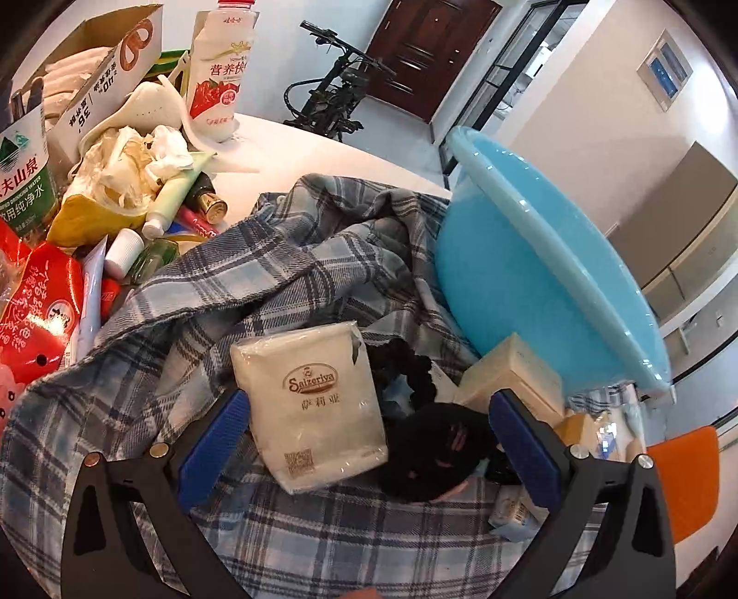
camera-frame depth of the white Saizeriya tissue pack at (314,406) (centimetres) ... 11.3
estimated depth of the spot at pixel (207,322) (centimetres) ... 12.1
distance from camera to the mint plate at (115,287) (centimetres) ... No mint plate visible.
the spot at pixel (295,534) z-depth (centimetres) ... 10.9
